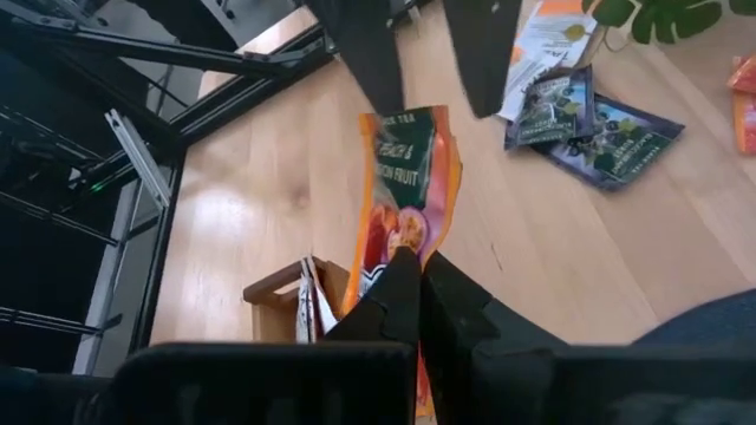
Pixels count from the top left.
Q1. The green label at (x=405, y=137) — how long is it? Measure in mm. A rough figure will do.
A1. 29

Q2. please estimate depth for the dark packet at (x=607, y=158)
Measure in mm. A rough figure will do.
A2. 268

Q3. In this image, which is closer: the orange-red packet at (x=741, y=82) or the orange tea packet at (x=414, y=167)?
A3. orange tea packet

